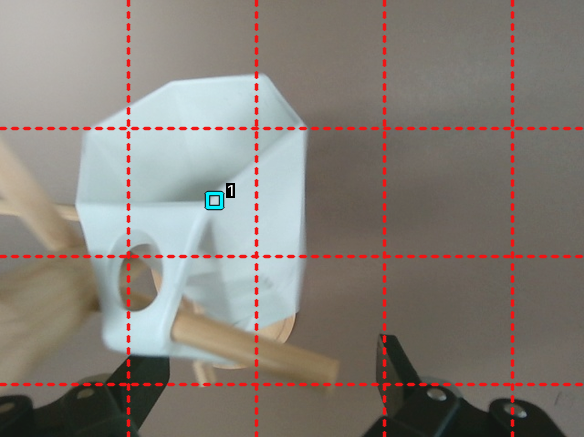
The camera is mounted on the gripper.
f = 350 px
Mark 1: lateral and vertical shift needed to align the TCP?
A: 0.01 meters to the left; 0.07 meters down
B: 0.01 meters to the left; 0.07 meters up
B
